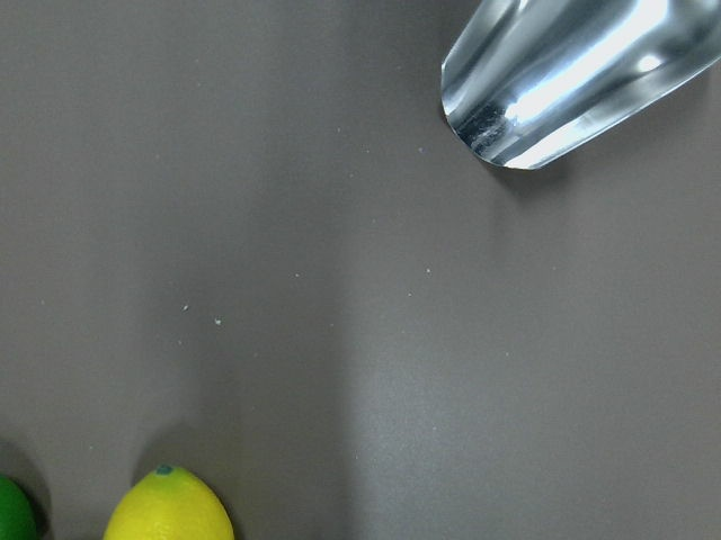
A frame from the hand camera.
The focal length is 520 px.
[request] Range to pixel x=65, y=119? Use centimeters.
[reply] Roughly 28.5 centimeters.
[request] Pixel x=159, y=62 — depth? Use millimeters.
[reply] Depth: 278 millimeters.
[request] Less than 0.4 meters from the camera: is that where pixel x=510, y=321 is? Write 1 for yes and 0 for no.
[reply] 1
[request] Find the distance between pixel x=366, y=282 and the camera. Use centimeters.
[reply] Around 28.5 centimeters.
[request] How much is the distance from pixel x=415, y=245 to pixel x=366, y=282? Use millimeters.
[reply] They're about 33 millimeters apart.
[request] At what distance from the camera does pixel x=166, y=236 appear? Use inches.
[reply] That's 11.4 inches.
